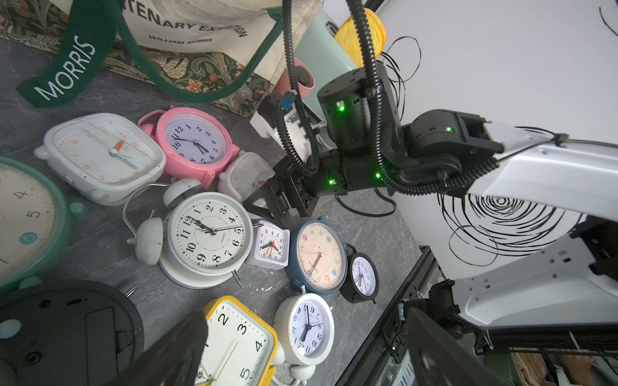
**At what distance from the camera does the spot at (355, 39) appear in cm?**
50.1 centimetres

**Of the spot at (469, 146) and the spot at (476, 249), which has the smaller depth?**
The spot at (469, 146)

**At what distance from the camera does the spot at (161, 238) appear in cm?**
23.1 centimetres

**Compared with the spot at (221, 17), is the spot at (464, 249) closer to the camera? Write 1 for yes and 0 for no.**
0

